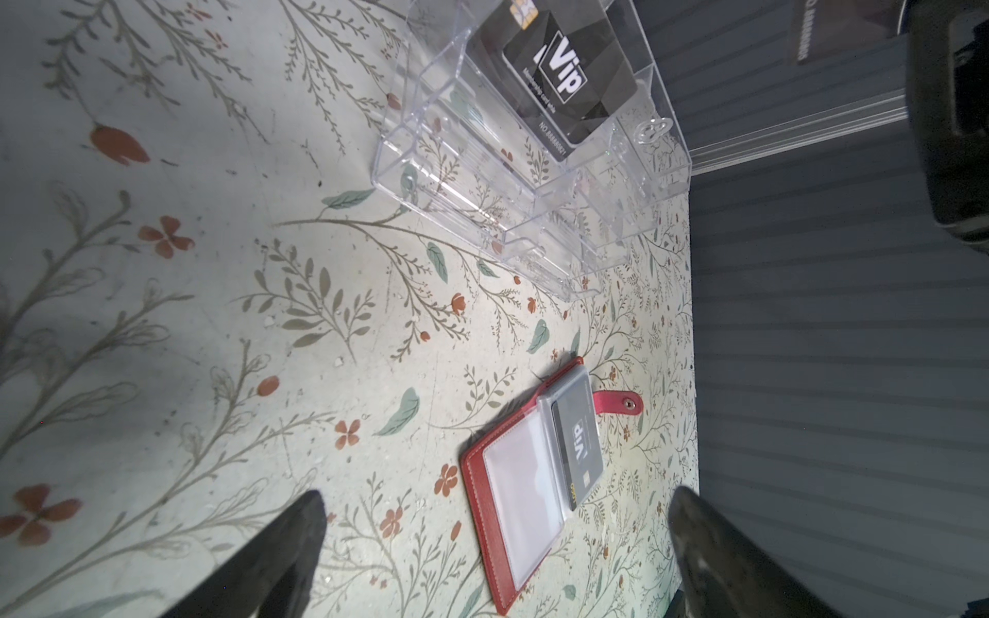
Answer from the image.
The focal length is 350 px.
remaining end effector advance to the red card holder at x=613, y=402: 187 mm
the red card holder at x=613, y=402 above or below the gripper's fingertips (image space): above
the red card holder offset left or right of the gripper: right 110 mm
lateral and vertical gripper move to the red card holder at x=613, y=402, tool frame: right 110 mm, down 129 mm
